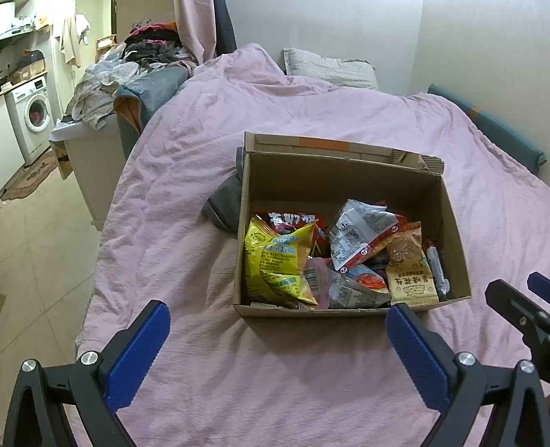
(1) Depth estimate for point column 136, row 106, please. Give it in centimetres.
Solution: Around 41.7 centimetres
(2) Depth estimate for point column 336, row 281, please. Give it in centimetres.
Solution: Around 26.7 centimetres
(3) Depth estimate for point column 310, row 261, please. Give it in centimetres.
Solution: Around 28.0 centimetres
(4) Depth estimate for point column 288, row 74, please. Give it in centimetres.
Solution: Around 135.3 centimetres
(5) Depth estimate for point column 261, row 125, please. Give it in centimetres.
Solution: Around 67.6 centimetres
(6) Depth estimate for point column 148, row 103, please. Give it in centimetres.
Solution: Around 44.0 centimetres
